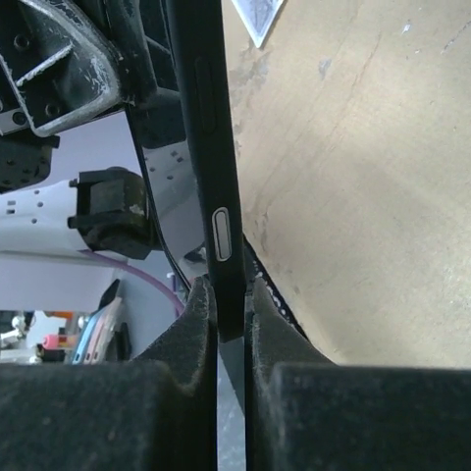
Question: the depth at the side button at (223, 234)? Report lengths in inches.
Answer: 4.4 inches

